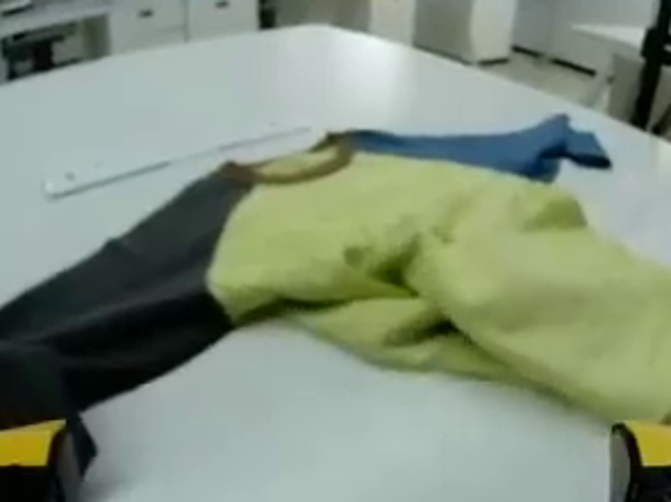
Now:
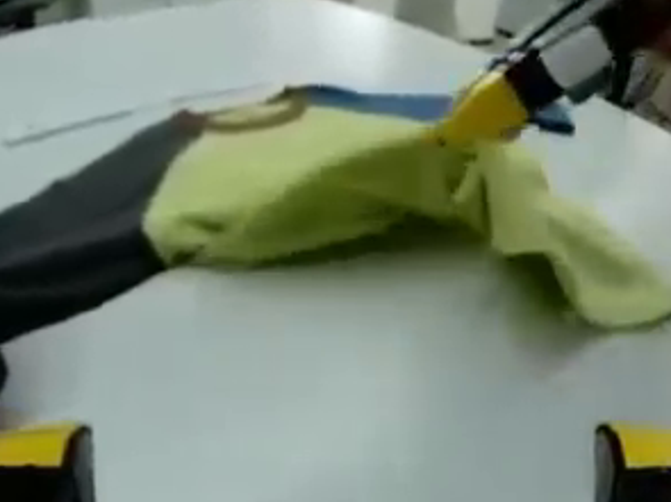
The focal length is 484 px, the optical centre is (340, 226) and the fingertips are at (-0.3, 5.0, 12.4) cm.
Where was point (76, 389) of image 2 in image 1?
[144, 452]
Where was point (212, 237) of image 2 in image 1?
[279, 294]
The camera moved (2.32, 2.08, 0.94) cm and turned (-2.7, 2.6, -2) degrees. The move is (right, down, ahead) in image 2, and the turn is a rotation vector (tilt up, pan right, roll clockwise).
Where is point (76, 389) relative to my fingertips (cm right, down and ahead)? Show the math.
Match in image 1: (144, 452)
Lens distortion: too large to triangulate
Depth by eye ≈ 18.4 cm
Right of the camera ≈ -11.8 cm
Down from the camera ≈ 7.3 cm
Offset = (right, down, depth) − fingertips = (-11.8, 7.3, 18.4) − (-0.3, 5.0, 12.4) = (-11.5, 2.3, 6.0) cm
Between the fingers? no
